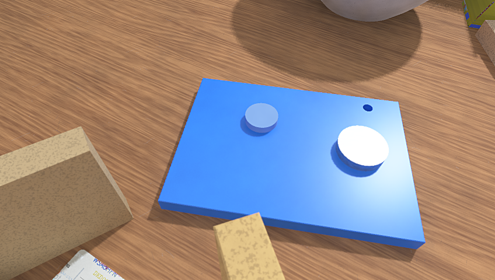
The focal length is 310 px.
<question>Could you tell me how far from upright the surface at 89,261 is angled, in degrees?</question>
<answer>90</answer>
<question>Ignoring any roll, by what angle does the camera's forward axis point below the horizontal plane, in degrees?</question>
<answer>52</answer>
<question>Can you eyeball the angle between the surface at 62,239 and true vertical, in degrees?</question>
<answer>0</answer>
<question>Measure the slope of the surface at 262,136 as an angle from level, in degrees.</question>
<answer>0</answer>
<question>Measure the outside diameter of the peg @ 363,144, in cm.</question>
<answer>4.2</answer>
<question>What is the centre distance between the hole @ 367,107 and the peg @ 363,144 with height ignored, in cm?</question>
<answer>5.5</answer>
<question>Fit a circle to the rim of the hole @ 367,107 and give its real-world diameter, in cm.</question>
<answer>0.9</answer>
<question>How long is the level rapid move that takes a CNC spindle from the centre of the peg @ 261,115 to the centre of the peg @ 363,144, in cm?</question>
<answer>9.1</answer>
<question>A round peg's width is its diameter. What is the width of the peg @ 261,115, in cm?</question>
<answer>3.0</answer>
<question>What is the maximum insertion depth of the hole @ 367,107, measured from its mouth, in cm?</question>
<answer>0.6</answer>
